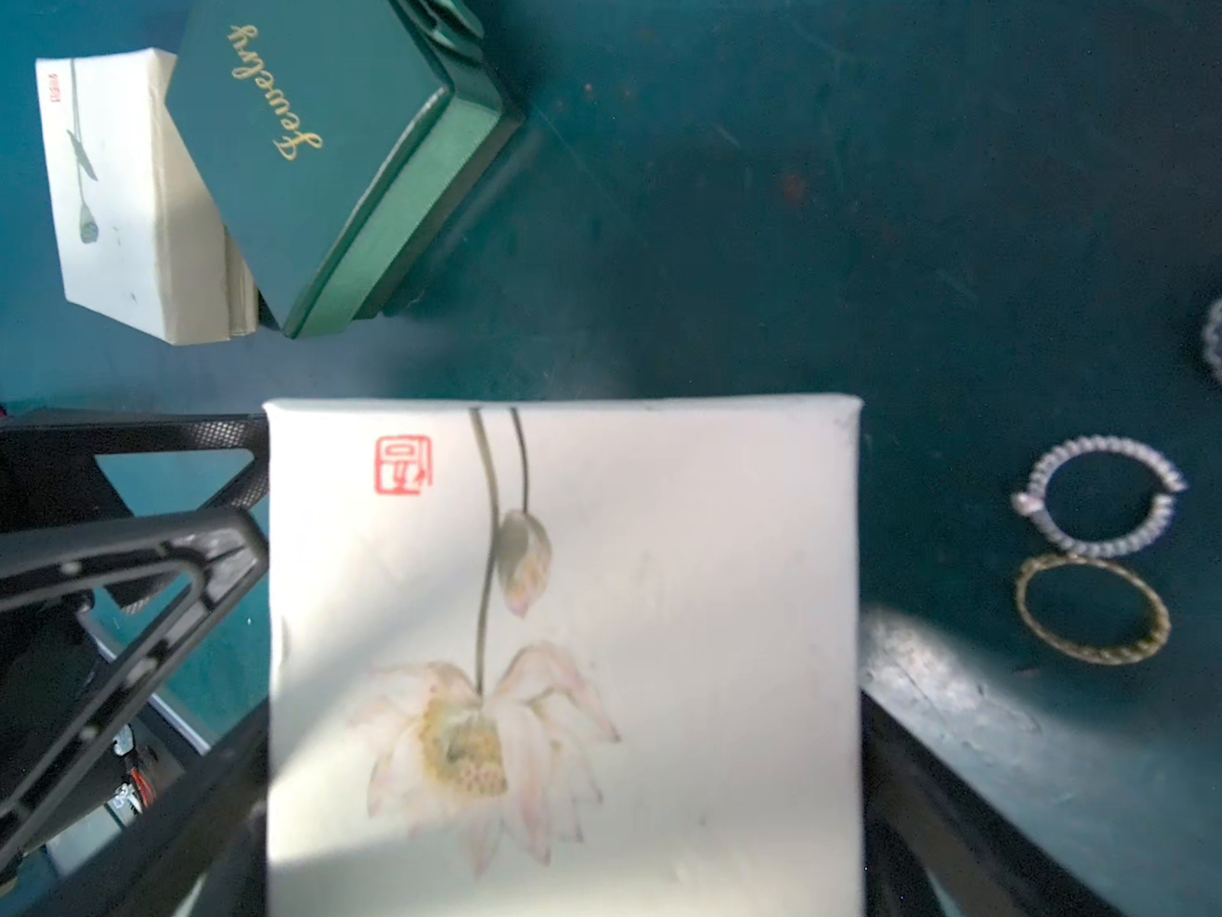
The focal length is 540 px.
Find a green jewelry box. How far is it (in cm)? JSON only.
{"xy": [343, 113], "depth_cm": 12.9}
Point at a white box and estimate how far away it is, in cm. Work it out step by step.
Location: (564, 713)
Edges: (272, 661), (855, 660)
Span in the image = sqrt((855 - 272)**2 + (661 - 660)**2) = 583 px
Real span ~ 7.6 cm
Depth = focal length * real span / span in the image = 540 * 7.6 / 583 = 7.0 cm
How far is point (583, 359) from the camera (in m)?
0.14
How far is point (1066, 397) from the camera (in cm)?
9.5
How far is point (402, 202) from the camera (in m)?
0.14
